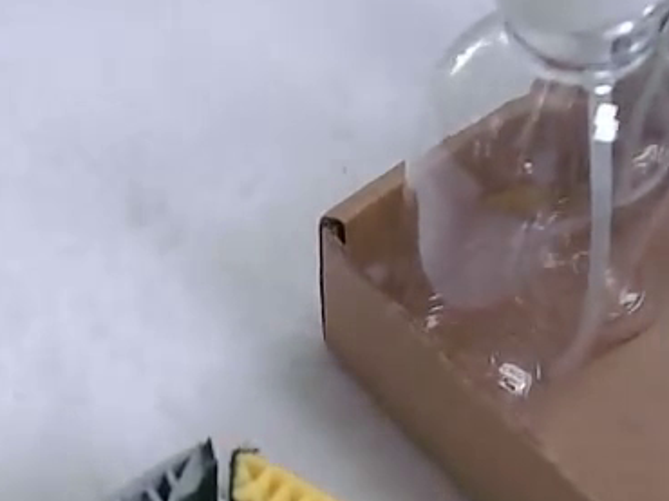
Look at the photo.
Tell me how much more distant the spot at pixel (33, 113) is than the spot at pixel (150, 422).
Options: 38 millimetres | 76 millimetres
38 millimetres
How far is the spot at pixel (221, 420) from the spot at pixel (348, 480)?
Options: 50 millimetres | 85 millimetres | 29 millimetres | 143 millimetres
29 millimetres
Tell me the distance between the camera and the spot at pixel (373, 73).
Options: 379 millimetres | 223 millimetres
223 millimetres
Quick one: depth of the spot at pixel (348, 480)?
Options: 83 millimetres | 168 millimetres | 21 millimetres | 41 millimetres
168 millimetres
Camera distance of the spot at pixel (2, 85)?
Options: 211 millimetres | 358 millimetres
211 millimetres
